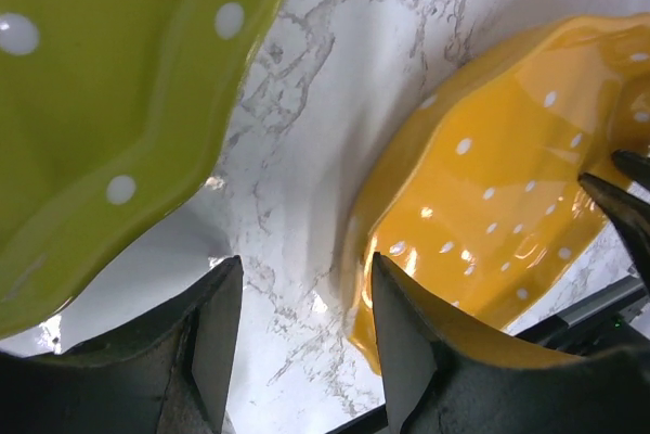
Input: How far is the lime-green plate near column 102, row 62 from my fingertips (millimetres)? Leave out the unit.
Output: 89
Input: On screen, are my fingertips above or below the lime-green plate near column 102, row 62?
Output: below
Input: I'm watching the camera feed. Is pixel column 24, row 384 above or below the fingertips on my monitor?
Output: below
